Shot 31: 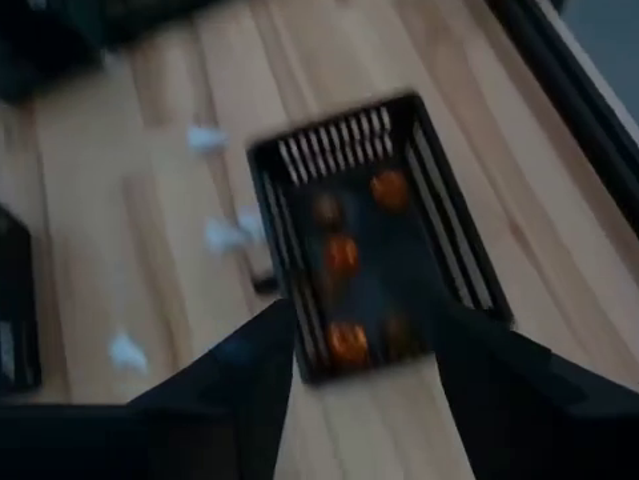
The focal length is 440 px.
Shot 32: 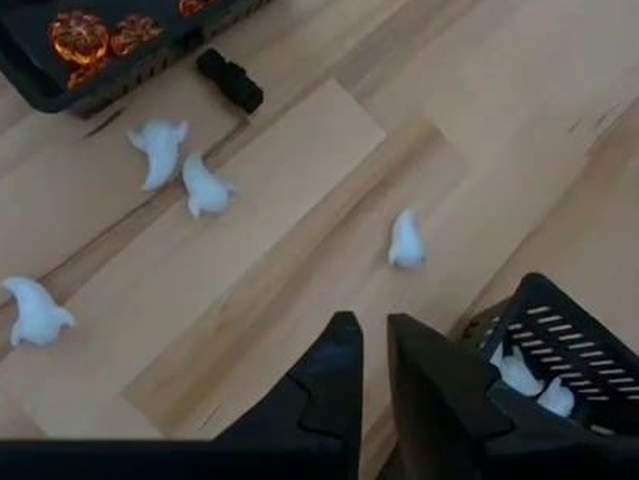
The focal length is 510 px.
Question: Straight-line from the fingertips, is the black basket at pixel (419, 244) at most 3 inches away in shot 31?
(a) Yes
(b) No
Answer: b

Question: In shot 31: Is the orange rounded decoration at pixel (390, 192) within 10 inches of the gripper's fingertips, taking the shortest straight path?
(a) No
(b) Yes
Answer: b

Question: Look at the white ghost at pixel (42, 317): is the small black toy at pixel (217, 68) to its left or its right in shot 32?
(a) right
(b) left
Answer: a

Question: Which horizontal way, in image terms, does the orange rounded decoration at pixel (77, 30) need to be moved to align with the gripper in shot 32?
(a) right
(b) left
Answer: a

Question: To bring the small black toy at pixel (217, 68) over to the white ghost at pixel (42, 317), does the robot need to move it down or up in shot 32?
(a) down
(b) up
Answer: a

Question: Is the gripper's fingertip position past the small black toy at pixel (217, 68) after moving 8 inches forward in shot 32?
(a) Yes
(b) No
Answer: a

